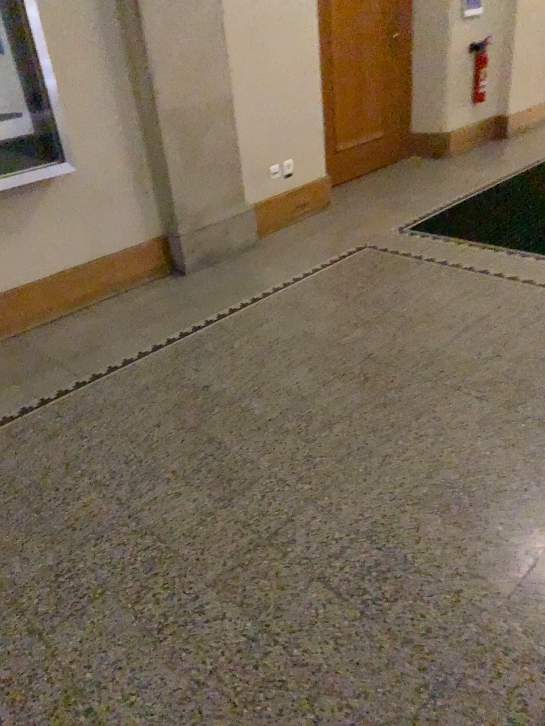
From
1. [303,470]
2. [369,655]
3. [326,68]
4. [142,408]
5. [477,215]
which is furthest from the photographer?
[326,68]

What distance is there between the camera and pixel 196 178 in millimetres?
3463

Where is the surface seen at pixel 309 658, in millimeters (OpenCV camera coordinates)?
(89, 708, 1403)

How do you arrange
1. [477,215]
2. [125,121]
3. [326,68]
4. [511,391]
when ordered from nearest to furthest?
[511,391] < [125,121] < [477,215] < [326,68]

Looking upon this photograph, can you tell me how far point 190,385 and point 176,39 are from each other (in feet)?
6.16

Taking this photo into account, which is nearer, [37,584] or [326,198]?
[37,584]

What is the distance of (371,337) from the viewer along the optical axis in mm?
2684

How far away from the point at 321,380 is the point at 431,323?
0.67m

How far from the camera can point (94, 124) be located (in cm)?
305

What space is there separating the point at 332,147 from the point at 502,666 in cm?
397

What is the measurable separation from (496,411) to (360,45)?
12.3 ft

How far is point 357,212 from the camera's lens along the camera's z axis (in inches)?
166

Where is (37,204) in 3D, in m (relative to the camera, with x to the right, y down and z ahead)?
(-1.17, -0.75, 2.99)

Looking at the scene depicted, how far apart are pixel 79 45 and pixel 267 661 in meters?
2.80

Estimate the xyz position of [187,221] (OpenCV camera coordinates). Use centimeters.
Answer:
(-49, -78, 350)

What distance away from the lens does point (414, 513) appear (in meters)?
1.75

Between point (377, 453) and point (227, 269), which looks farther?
point (227, 269)

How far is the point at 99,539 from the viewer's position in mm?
1788

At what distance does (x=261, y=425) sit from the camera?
7.22ft

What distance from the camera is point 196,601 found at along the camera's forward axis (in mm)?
1564

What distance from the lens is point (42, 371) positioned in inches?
107

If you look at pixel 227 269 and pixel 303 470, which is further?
pixel 227 269

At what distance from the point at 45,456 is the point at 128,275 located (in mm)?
1526
